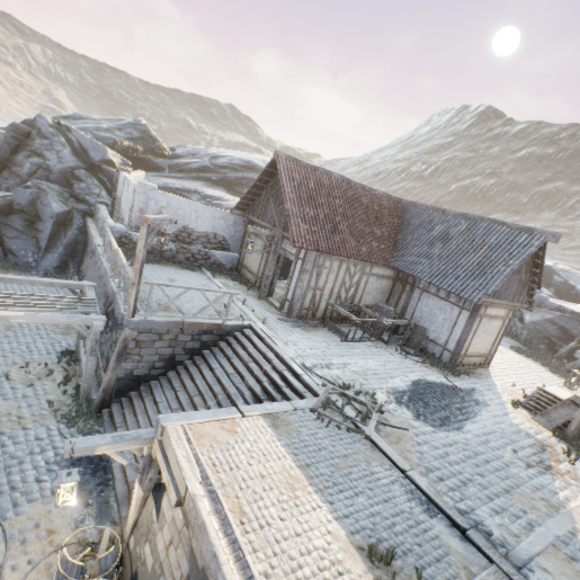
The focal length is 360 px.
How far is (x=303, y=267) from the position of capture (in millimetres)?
13968

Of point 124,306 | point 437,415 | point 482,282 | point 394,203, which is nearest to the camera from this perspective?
point 437,415

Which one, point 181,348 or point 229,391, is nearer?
point 229,391

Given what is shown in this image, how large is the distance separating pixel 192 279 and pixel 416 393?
10.1 meters

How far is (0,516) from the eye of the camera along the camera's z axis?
24.9 feet

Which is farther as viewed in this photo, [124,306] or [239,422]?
[124,306]

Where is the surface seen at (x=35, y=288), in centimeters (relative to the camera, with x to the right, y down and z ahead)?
(-1252, -3, 1824)

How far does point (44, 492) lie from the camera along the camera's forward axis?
833 cm

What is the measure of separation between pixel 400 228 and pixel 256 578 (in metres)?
15.9

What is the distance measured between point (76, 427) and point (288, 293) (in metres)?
8.33

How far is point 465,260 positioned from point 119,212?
17.4m

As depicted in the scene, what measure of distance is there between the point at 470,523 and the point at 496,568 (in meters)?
0.85

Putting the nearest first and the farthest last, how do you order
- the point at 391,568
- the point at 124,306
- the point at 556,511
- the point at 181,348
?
the point at 391,568 → the point at 556,511 → the point at 124,306 → the point at 181,348

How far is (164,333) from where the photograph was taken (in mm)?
11308

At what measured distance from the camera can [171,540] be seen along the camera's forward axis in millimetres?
6037

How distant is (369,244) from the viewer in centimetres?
1563

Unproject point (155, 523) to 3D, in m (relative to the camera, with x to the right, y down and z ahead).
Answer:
(-2.47, 4.32, 6.60)

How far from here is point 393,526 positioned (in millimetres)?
5930

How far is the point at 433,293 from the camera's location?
15123mm

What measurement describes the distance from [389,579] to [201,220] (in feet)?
52.0

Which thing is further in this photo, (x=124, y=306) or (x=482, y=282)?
(x=482, y=282)

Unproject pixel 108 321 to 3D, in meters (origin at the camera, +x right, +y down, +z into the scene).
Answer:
(-6.30, 1.12, 12.77)

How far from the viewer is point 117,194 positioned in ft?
68.8
